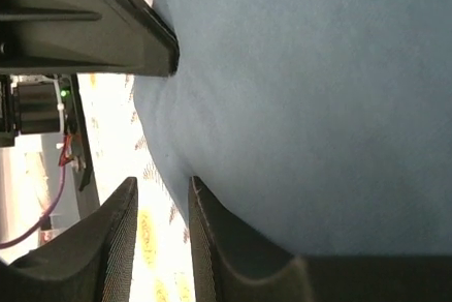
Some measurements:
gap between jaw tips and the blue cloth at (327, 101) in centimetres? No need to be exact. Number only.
7
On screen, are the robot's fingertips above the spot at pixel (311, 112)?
no
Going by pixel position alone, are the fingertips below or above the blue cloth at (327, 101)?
below
